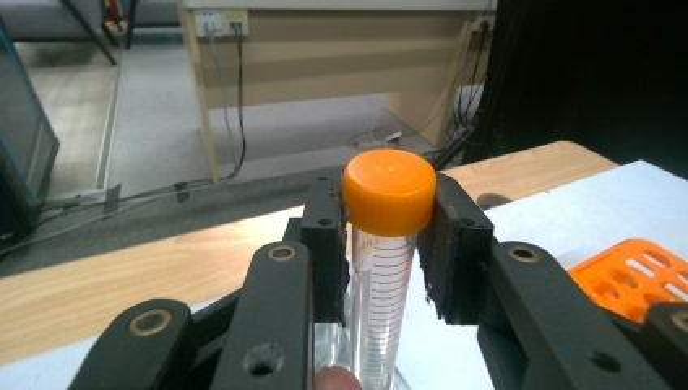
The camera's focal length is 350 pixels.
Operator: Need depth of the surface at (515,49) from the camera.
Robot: 122 centimetres
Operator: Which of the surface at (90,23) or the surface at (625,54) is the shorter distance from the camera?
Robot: The surface at (625,54)
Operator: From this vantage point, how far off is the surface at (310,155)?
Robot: 177 centimetres
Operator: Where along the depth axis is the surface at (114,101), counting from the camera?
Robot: 216 centimetres
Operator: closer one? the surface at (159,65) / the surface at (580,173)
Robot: The surface at (580,173)
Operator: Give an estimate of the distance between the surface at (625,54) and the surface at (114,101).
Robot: 251 centimetres
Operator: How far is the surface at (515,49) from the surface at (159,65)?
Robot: 261 centimetres
